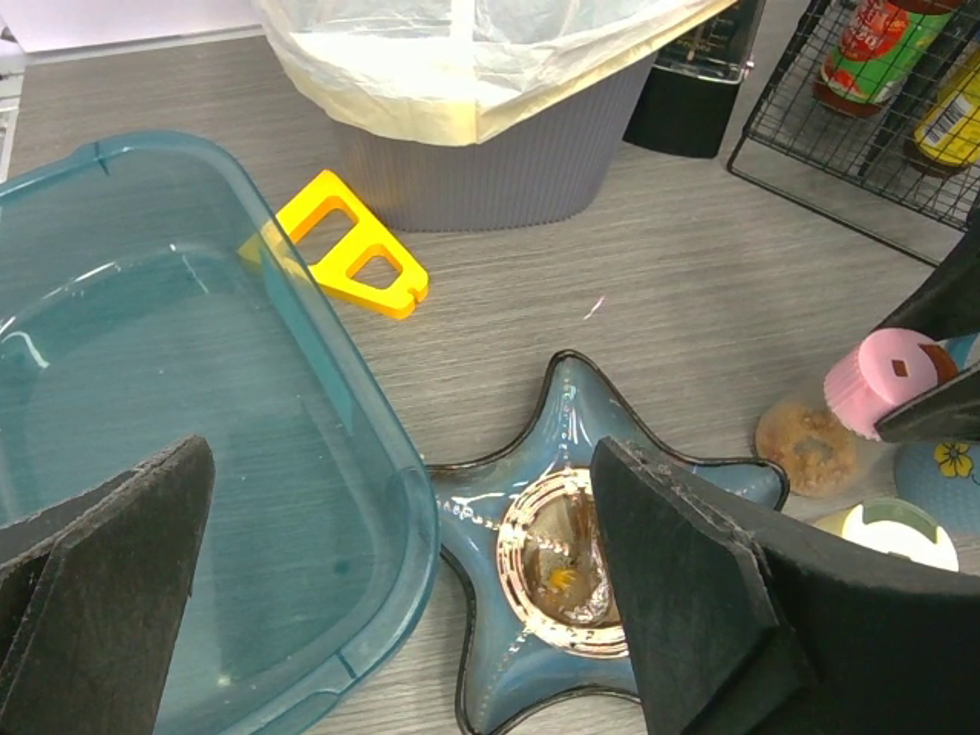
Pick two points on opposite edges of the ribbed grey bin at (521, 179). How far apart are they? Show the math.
Real size: about 18.7 cm
Edge pixels: (354, 191), (621, 135)
Size in pixels = sqrt((621 - 354)^2 + (191 - 135)^2) = 273 px
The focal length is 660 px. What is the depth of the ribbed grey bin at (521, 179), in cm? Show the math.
Depth = focal length * real size / size in pixels = 660 * 18.7 / 273 = 45.2 cm
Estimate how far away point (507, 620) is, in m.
0.353
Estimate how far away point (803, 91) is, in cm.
51.5
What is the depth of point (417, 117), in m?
0.325
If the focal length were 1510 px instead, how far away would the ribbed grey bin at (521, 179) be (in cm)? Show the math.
Depth = focal length * real size / size in pixels = 1510 * 18.7 / 273 = 103.4 cm
